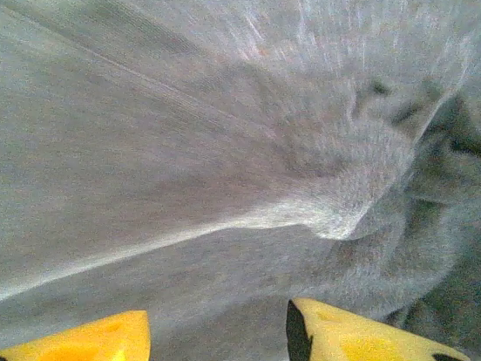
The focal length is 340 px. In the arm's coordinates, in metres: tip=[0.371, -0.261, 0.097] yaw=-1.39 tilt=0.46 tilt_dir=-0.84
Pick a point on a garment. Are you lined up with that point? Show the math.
Garment: at (196, 153)
Spot straight below the gripper: (155, 231)
Offset right in the picture ≈ 0.022 m
Offset up in the picture ≈ 0.037 m
Picture right, in the arm's axes = (cos(yaw), sin(yaw)) = (cos(-1.39), sin(-1.39)) = (0.180, -0.984)
Picture up, in the arm's axes = (-sin(yaw), cos(yaw)) = (0.984, 0.180)
Move = offset right · picture right + offset up · picture up = 0.022 · (0.180, -0.984) + 0.037 · (0.984, 0.180) = (0.040, -0.015) m
Target = tip + move = (0.371, -0.261) + (0.040, -0.015) = (0.411, -0.276) m
Distance to move = √(0.040² + (-0.015)²) = 0.043 m
Lined up (within 0.02 m)? 0.043 ≥ 0.02, so no
